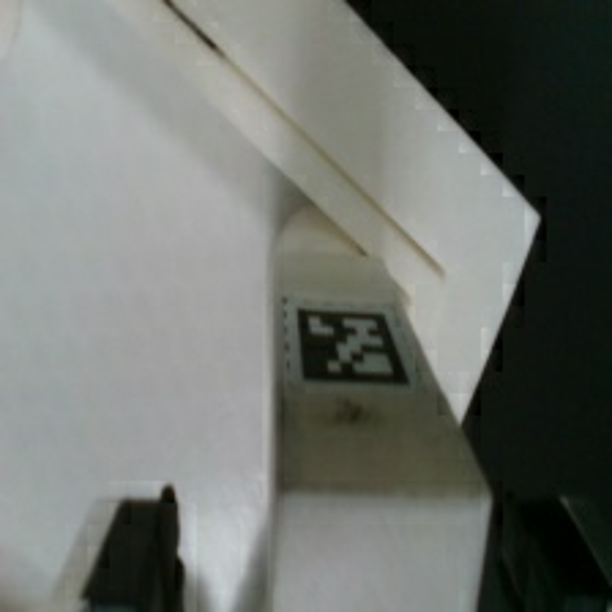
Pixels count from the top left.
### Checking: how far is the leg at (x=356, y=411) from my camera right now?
2.8in.

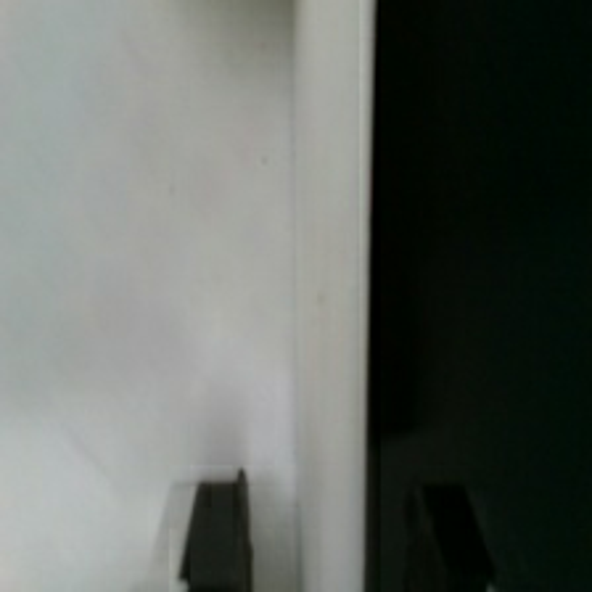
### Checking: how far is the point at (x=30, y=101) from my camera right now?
2.6in.

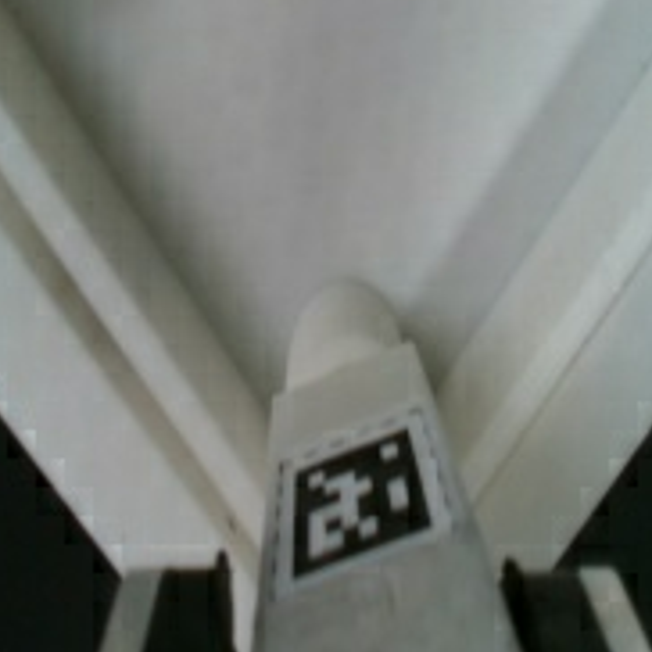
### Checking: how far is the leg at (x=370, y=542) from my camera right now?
2.9in.

